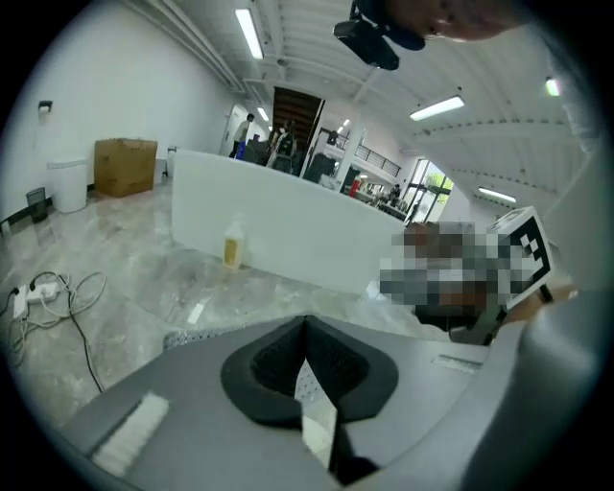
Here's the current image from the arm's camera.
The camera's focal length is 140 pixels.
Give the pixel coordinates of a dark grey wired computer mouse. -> not in this picture
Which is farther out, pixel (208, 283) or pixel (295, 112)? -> pixel (295, 112)
